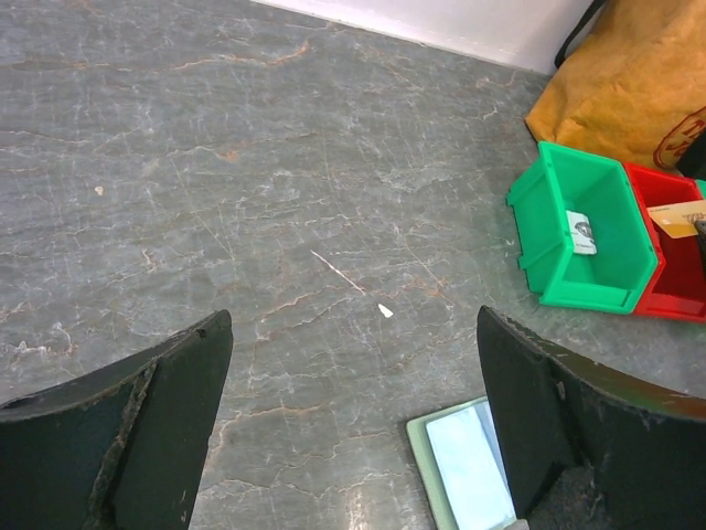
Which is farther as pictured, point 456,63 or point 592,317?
point 456,63

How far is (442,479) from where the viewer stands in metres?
0.355

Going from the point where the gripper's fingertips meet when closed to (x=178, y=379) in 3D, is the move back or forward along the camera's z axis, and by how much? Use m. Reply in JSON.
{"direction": "back", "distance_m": 0.045}

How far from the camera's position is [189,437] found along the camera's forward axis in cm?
11.1

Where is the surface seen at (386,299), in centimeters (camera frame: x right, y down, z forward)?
(2.7, 3.3, 43.2)

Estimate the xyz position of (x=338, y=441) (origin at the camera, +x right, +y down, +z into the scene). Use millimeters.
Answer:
(-18, 145, 359)

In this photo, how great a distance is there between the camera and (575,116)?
0.568 meters

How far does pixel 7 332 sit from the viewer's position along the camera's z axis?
0.323m

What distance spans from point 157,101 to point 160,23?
12.2 centimetres

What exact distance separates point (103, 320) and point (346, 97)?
37.5 cm

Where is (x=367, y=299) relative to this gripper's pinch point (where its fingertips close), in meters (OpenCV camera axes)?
(0.010, 0.013, 0.276)

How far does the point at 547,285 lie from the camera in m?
0.450

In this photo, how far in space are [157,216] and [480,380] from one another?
34.5 cm

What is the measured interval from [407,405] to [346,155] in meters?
0.283

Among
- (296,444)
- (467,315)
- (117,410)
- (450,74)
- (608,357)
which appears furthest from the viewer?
(450,74)

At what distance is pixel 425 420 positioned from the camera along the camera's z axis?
0.388 m

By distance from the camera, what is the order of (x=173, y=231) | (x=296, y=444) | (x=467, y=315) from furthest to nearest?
(x=467, y=315)
(x=173, y=231)
(x=296, y=444)

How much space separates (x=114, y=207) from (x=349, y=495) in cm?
32.3

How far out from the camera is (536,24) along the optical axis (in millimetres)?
658

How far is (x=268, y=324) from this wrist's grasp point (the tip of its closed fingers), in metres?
0.251

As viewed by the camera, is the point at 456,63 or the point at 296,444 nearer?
the point at 296,444

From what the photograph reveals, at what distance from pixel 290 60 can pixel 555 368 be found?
1.786 feet

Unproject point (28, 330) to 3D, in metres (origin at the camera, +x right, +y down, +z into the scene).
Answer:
(-0.254, 0.049, 0.327)

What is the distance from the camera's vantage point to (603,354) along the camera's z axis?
484 mm

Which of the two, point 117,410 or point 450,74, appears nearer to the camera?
point 117,410

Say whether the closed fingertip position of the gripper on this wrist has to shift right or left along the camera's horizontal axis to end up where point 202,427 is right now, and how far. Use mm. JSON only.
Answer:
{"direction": "left", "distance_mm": 42}

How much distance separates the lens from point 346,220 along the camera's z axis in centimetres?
46.0
